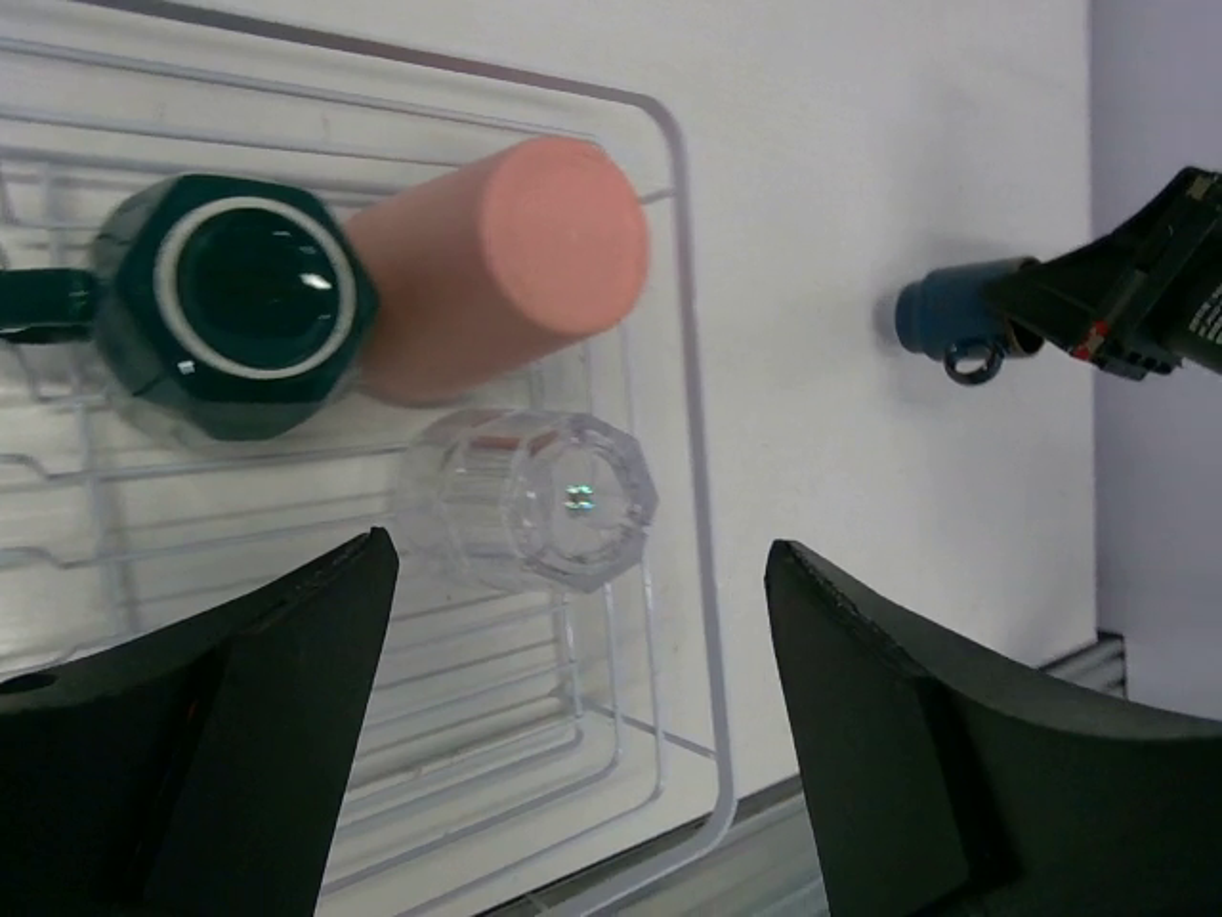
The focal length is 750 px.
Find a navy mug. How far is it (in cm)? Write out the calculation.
Location: (948, 323)
Endpoints: (960, 267), (976, 384)
Apparent size = √((976 - 960)² + (384 - 267)²) = 118 px
Physical size ≈ 7.5 cm
Distance = focal length · physical size / apparent size = 750 · 7.5 / 118 = 47.7 cm
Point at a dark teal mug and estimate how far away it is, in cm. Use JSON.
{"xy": [222, 300], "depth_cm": 18.6}
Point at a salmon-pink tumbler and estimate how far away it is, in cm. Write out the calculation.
Location: (506, 258)
Endpoints: (450, 175), (530, 361)
Apparent size = √((530 - 450)² + (361 - 175)²) = 202 px
Physical size ≈ 6.3 cm
Distance = focal length · physical size / apparent size = 750 · 6.3 / 202 = 23.4 cm
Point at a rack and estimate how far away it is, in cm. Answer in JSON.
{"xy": [524, 746], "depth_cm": 39.1}
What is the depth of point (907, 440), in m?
0.566
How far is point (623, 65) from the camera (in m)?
0.413
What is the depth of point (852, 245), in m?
0.525
